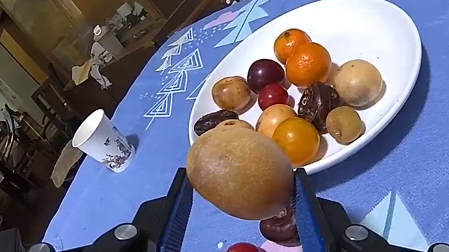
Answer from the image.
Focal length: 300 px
Input: Measure the straight-line distance from the tan fruit located at (x=236, y=167) to the paper cup located at (x=98, y=138). A rough figure will do.
Output: 357 mm.
Input: Width of the tan fruit located at (x=236, y=167) please. A rough figure will do.
Output: 43 mm.
Input: In this picture, how far from the camera is the tan fruit located at (x=236, y=167)? A rough figure will do.
Output: 103 mm.
